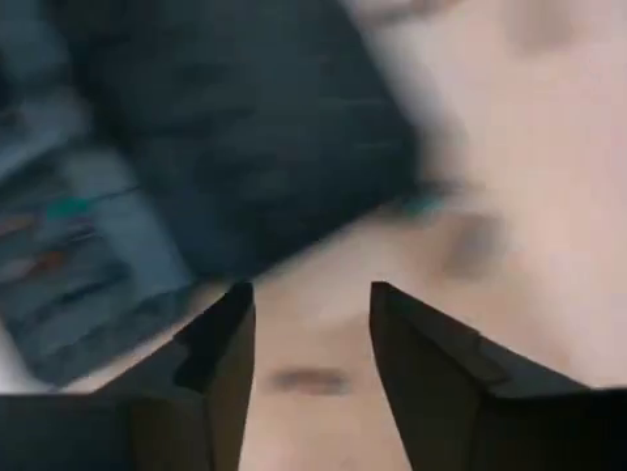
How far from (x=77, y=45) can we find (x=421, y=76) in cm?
12.4

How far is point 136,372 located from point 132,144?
113 mm

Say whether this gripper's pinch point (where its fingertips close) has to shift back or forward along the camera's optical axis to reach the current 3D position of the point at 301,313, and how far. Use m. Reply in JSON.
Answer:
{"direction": "forward", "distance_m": 0.051}

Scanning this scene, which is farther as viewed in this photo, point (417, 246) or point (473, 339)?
point (417, 246)

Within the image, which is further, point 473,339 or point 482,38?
point 482,38

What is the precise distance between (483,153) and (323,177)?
5.6cm

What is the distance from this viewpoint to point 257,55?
0.495 feet

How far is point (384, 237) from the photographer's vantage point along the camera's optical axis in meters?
0.157

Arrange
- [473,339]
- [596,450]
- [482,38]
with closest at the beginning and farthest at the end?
[596,450], [473,339], [482,38]

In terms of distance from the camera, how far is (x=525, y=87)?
5.88 inches

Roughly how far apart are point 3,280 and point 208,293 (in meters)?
0.082

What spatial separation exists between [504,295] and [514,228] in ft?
0.078

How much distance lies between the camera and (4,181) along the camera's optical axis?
0.491ft

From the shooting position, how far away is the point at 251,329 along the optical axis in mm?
92

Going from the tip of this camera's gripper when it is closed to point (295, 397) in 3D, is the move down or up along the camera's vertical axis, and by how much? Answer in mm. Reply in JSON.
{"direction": "down", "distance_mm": 44}

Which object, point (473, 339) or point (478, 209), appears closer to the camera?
point (473, 339)

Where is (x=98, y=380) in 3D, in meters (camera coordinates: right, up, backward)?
(-0.089, -0.060, -0.167)

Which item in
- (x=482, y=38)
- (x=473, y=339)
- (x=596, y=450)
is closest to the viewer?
(x=596, y=450)

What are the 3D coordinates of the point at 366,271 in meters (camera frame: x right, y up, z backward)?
(0.019, -0.013, -0.158)

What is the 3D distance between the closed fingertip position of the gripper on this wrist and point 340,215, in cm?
5.5

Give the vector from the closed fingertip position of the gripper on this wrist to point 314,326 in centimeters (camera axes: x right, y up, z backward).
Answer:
(-0.1, -1.5, -5.1)

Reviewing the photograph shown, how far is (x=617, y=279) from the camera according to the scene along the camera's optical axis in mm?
154

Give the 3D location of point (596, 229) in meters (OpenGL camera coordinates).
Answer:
(0.096, 0.002, -0.153)

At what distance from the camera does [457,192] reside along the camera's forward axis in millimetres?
154

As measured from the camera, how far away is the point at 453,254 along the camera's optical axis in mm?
156

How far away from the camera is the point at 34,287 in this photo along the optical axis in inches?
6.11
